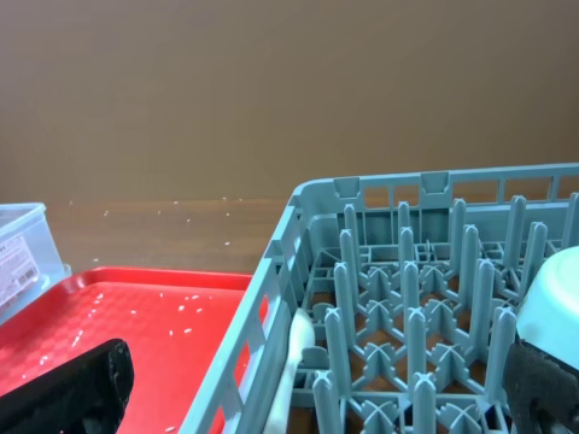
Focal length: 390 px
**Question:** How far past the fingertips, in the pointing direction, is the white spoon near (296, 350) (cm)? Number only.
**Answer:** 15.7

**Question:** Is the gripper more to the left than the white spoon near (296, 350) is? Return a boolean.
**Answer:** False

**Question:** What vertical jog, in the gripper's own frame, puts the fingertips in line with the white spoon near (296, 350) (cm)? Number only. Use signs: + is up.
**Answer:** -14.6

